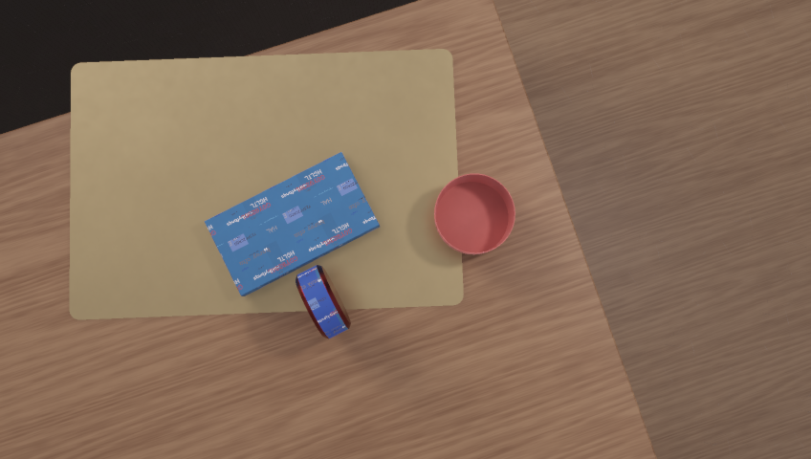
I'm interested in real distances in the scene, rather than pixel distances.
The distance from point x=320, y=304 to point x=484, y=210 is 24.2 centimetres.
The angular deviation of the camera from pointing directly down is 6°.
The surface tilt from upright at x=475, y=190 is 90°.
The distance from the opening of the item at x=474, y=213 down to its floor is 3.9 centimetres.
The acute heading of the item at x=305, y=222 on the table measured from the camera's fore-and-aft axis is 64°.
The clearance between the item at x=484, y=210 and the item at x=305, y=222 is 6.8 centimetres.
